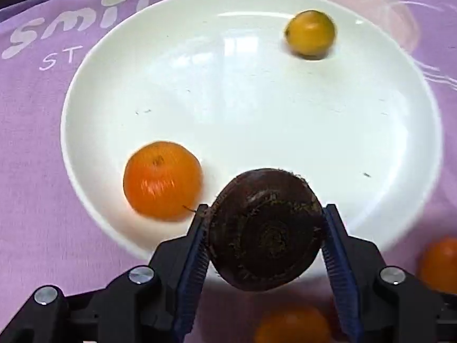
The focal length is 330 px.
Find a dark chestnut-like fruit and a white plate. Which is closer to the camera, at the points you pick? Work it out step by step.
Dark chestnut-like fruit: at (268, 228), depth ≈ 9.8 cm
White plate: at (101, 82), depth ≈ 21.6 cm
Comparison: 9.8 < 21.6
Closer to the camera: dark chestnut-like fruit
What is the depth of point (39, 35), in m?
0.27
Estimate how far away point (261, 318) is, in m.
0.15
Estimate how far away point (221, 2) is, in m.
0.28
